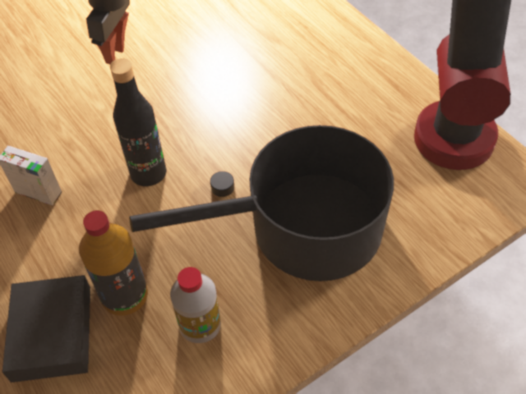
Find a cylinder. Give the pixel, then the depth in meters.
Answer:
(222,184), 1.088 meters

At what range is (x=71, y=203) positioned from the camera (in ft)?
3.60

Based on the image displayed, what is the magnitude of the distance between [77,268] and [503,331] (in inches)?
52.35

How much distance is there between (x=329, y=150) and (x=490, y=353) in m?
1.10

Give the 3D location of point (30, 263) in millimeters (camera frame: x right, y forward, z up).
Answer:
(-343, 1037, -98)

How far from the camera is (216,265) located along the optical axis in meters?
1.02

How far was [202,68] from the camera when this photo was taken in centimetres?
127.1

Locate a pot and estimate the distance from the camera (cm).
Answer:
[308, 202], 108.3 cm

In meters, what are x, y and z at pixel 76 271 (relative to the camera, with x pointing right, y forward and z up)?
(-0.272, 1.026, -0.109)

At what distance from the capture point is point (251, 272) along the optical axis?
101.6 centimetres

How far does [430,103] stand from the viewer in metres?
1.20

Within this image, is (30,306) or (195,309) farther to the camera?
(30,306)

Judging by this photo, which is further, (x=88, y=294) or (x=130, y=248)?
(x=88, y=294)

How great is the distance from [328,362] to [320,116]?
44.1cm

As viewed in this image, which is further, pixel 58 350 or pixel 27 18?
pixel 27 18

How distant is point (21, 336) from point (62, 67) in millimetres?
555

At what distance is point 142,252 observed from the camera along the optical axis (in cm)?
104.2

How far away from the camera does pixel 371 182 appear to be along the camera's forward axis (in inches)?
41.58

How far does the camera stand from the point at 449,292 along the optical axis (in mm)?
2011
